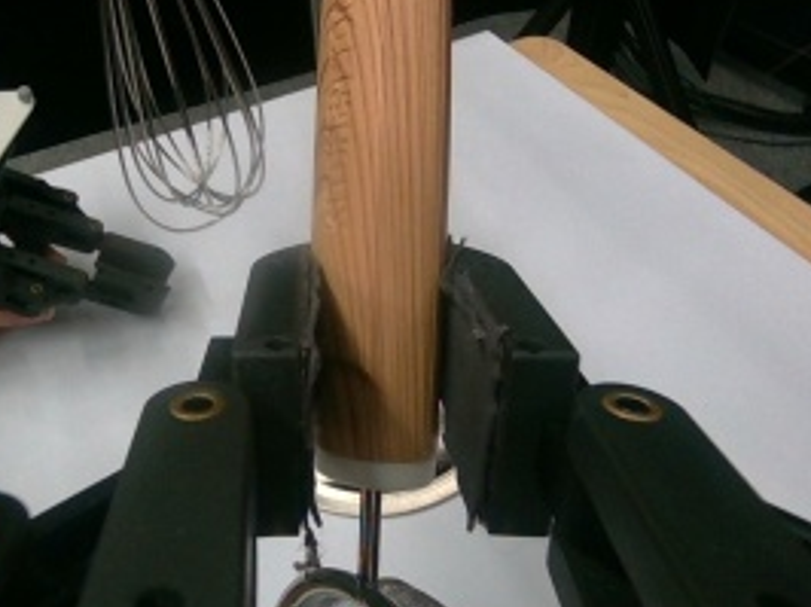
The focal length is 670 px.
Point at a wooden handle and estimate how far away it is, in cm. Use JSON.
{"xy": [385, 1], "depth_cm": 9.3}
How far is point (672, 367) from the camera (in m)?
0.327
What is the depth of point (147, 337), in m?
0.374
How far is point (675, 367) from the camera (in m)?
0.327
